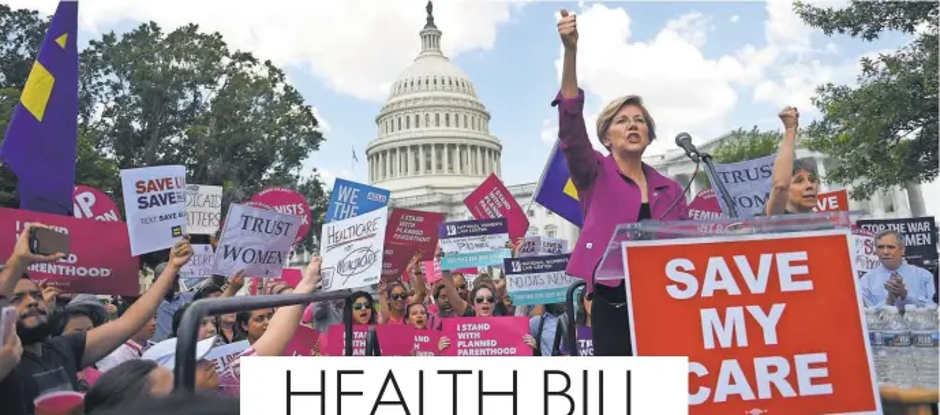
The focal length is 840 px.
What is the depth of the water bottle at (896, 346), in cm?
261.1
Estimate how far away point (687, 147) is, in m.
3.172
